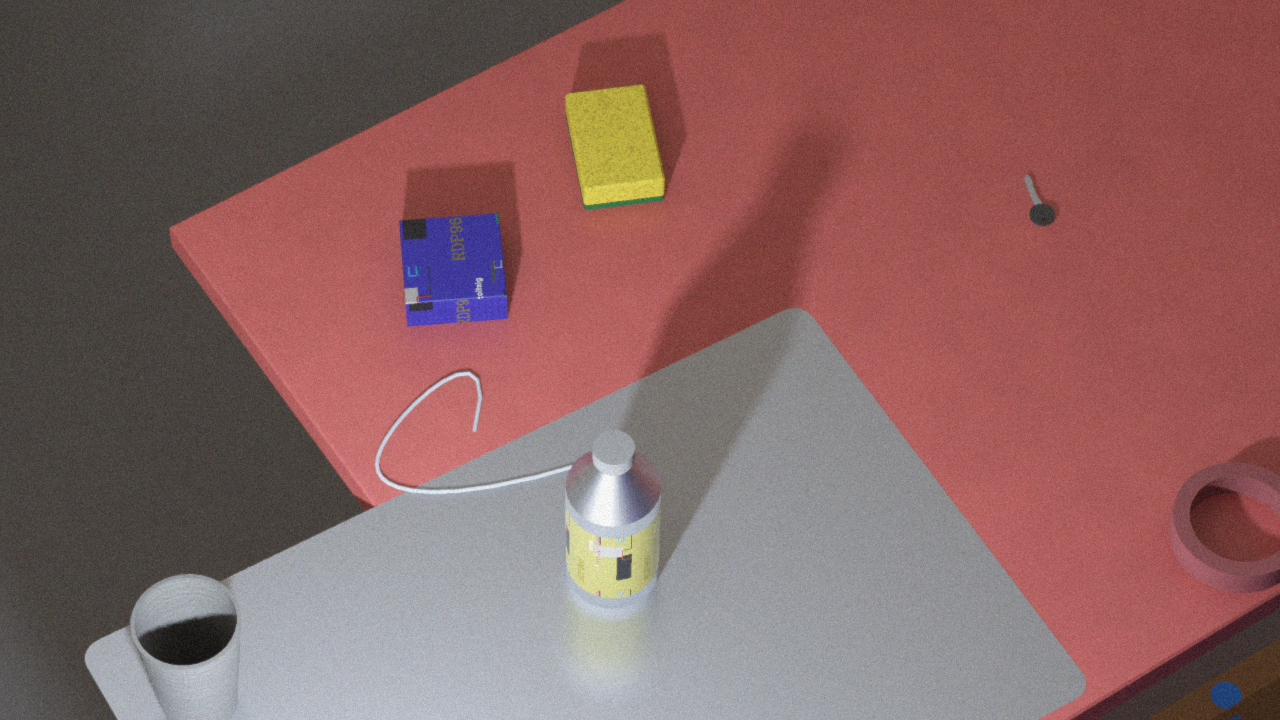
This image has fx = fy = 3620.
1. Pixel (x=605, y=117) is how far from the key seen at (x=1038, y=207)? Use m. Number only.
0.35
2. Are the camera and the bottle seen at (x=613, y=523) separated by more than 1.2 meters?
Yep.
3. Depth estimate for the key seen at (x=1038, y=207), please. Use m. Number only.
2.90
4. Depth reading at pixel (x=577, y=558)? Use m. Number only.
2.64
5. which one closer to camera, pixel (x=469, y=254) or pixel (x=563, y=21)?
pixel (x=469, y=254)
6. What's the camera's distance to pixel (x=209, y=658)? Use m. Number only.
2.63
